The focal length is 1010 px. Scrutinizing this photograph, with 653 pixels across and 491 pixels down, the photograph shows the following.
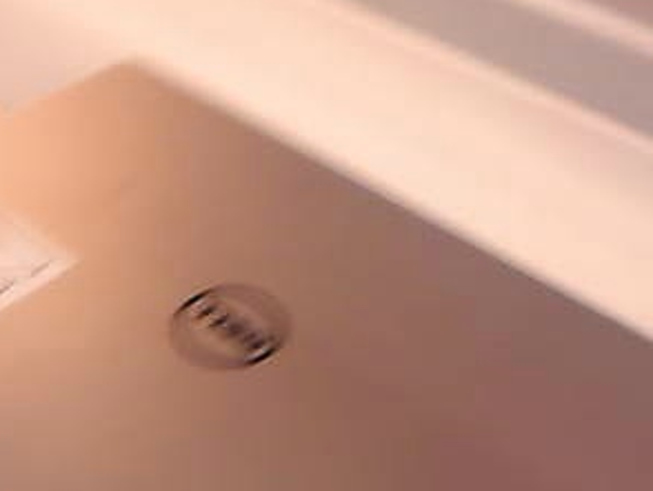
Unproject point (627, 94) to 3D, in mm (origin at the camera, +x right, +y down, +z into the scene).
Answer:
(157, -79, 543)

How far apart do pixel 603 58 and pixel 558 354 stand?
215 millimetres

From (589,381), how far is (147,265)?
0.559 ft

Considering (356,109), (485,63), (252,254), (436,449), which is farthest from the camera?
(485,63)

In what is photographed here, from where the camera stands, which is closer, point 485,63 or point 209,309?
point 209,309

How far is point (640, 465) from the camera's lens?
0.355m

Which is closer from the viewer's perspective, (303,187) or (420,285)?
(420,285)

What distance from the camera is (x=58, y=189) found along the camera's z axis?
1.373ft

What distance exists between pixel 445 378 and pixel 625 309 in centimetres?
11.6

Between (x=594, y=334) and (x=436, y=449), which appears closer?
(x=436, y=449)

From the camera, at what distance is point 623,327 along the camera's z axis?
0.405 meters

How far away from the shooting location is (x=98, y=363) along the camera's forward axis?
1.149ft

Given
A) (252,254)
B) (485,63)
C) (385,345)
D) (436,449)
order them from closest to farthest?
(436,449) → (385,345) → (252,254) → (485,63)

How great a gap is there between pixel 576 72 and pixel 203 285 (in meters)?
0.270

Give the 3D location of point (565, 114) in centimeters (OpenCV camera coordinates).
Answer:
(12.9, -7.2, 56.2)

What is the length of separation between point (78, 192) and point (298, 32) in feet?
0.722

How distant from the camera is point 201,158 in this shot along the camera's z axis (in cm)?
44.9

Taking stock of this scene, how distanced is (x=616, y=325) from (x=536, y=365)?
0.044 meters

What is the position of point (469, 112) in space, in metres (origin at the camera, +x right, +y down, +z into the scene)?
(0.077, -0.072, 0.551)

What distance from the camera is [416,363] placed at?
373 millimetres

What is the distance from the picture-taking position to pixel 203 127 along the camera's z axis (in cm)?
46.7

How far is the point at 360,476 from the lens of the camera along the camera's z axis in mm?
332

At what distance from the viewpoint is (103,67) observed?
531mm
